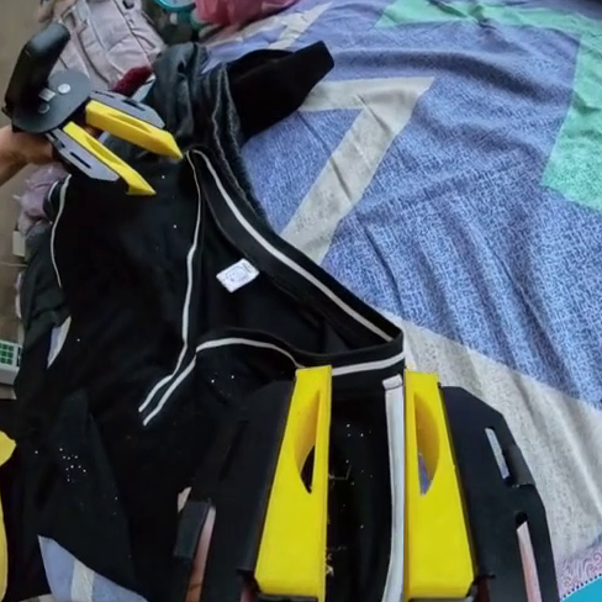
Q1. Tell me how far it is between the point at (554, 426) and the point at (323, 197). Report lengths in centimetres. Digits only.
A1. 22.9

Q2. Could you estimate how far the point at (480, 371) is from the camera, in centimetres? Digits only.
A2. 17.3

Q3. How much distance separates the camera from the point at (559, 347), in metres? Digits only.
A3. 0.154

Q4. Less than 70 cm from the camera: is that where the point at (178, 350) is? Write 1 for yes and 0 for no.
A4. 1

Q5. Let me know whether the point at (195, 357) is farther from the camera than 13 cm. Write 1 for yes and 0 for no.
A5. 1

